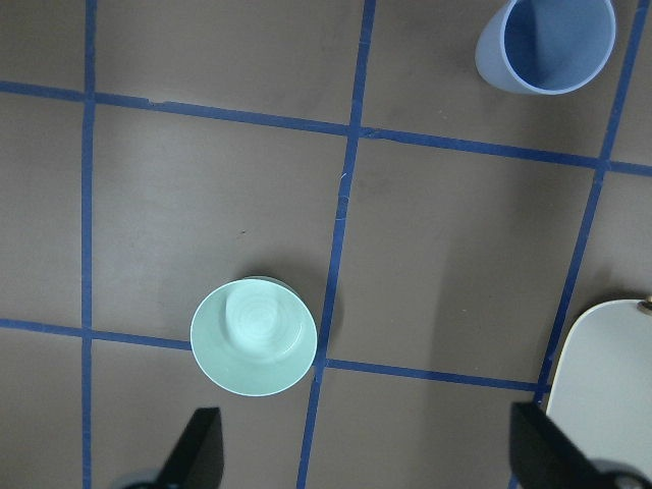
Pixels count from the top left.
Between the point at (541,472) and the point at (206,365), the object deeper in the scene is the point at (206,365).
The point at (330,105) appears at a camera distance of 43.2 cm.
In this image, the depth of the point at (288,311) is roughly 47.9 cm.
